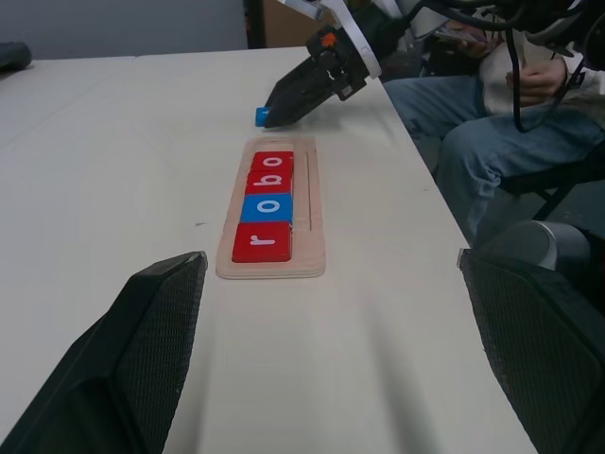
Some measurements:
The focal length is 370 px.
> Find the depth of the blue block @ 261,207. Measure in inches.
9.8 inches
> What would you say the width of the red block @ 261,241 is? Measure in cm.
3.3 centimeters
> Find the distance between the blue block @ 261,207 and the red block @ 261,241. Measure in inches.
1.4 inches
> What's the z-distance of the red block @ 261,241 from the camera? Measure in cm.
22.0 centimeters
